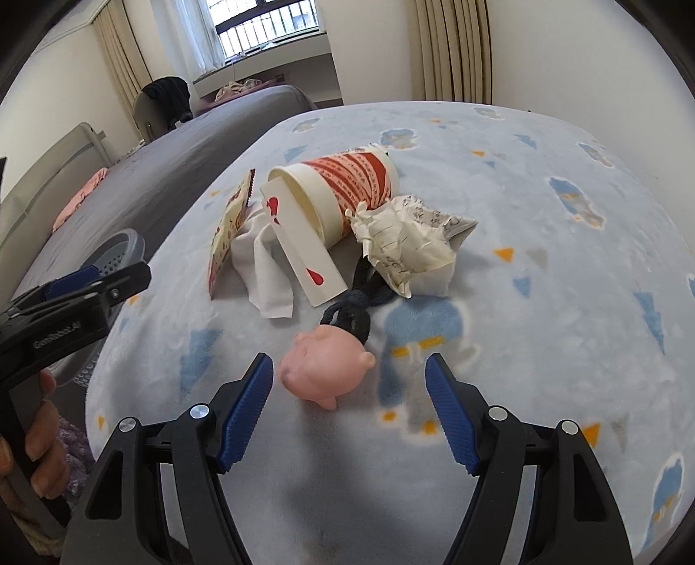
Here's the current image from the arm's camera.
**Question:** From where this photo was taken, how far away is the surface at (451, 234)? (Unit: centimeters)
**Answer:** 14.1 centimeters.

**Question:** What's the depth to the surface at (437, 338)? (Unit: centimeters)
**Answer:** 14.0 centimeters.

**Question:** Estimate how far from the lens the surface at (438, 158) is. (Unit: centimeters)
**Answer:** 25.7 centimeters.

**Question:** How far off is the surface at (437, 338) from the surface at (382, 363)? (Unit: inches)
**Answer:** 1.3 inches.

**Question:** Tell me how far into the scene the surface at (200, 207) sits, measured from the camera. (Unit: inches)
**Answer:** 11.5 inches.

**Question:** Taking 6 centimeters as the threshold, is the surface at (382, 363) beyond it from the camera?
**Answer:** Yes.

